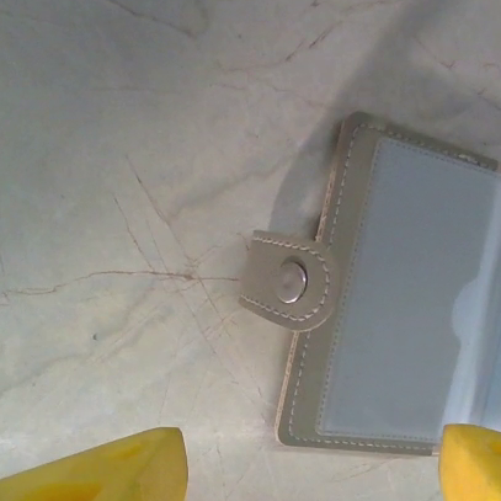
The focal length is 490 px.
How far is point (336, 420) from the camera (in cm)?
15.2
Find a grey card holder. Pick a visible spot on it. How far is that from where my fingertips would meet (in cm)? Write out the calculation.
Where the fingertips would meet: at (312, 451), depth ≈ 9.3 cm
Grey card holder: at (458, 292), depth ≈ 16.2 cm
Forward = object depth - fingertip depth = 16.2 - 9.3 = 6.9 cm
Right of the fingertips ≈ 5.0 cm
Down from the fingertips ≈ -2.7 cm
Distance = √(forward² + right² + down²) = √(6.9² + 5.0² + (-2.7)²) = 8.9 cm
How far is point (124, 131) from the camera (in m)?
0.130
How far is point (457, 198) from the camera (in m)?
0.160
